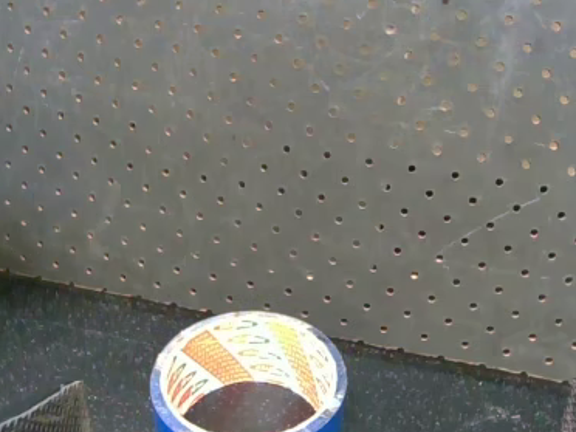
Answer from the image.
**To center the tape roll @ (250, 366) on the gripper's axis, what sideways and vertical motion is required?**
left by 47 millimetres; down by 130 millimetres

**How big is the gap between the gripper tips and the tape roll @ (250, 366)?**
roughly 199 millimetres

